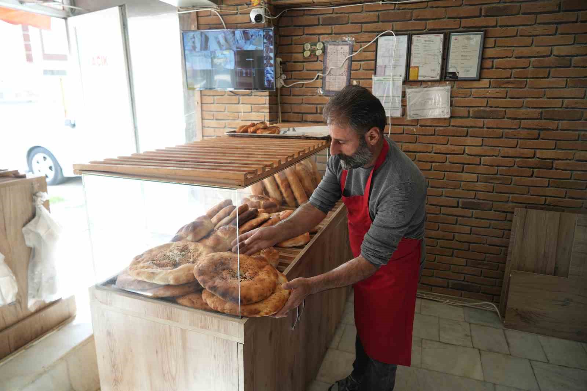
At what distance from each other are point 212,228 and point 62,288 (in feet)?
4.99

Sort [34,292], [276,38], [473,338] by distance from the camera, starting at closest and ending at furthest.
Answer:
[34,292], [473,338], [276,38]

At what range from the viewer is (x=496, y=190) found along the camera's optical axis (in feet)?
10.4

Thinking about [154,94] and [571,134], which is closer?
[571,134]

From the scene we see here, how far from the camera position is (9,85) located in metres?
4.86

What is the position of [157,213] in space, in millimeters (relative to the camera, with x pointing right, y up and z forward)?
(-516, -69, 1390)

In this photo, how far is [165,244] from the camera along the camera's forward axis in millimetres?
1378

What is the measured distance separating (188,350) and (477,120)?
2896mm

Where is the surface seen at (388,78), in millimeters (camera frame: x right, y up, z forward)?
(836, 1034, 3221)

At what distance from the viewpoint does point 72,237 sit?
4.23 metres

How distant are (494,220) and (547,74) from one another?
4.08ft

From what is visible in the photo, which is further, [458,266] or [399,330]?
[458,266]

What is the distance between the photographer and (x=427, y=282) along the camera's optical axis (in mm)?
3508

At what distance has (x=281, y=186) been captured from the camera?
2.30 m

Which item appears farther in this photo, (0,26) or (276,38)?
(0,26)

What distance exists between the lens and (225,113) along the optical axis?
3.53 metres

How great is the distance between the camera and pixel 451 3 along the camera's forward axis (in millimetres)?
2961

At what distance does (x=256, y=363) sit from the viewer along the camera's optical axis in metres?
1.36

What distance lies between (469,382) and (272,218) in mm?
1743

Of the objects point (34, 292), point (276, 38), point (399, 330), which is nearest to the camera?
point (399, 330)

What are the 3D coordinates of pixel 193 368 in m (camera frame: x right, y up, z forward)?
(-0.37, -0.63, 1.34)

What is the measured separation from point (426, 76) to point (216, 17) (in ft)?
6.35

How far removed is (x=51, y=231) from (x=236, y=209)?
1.58m
